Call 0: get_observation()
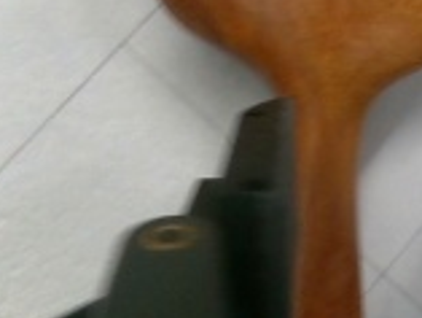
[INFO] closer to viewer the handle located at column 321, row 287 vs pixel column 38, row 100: The handle located at column 321, row 287
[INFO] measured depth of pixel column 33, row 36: 6.7 inches
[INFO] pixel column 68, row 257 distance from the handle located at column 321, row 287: 3.0 inches
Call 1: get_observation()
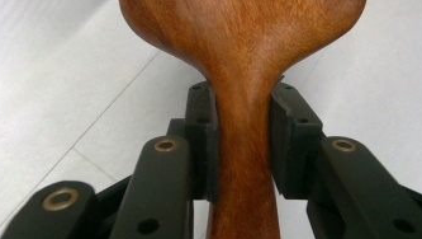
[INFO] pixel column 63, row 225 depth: 2.1 inches
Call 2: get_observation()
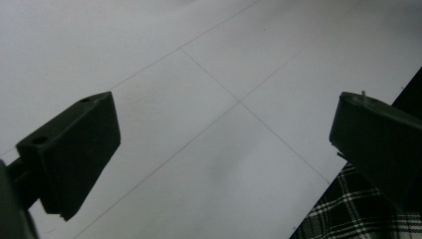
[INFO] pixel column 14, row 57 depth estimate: 8.7 inches
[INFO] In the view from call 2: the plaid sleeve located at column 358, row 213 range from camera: 6.7 inches
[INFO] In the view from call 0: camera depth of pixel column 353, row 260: 4.5 inches
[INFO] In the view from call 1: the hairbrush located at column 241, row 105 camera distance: 3.6 inches
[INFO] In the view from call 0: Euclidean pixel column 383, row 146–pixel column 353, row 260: 1.9 inches
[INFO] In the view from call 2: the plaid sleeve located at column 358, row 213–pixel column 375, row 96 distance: 5.1 inches
